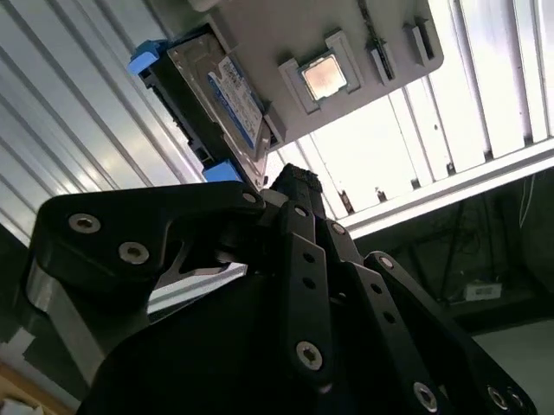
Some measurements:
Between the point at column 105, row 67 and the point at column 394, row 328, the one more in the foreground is the point at column 394, row 328.
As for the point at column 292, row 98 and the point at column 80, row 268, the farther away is the point at column 292, row 98.
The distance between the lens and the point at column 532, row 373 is 143.2 centimetres.
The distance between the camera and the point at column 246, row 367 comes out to 6.6 centimetres.
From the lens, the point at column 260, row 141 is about 27.3 centimetres away.
